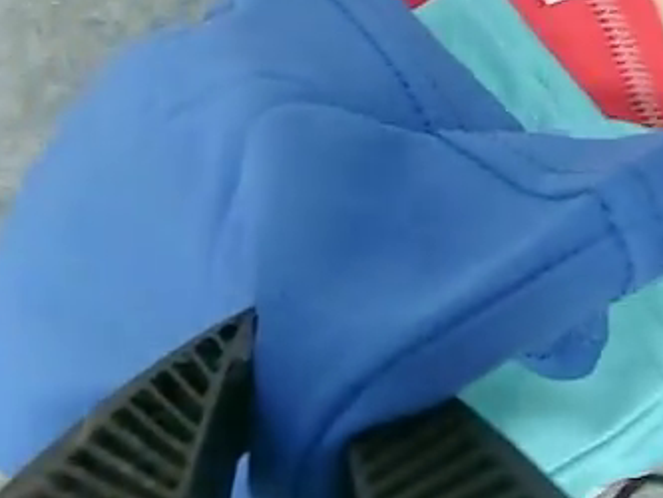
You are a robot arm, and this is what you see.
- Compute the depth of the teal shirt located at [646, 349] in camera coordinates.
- 21.3 cm
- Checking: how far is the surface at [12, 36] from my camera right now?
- 32.2 cm
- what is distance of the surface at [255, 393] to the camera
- 12.7 cm
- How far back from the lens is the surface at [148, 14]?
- 30.9 cm
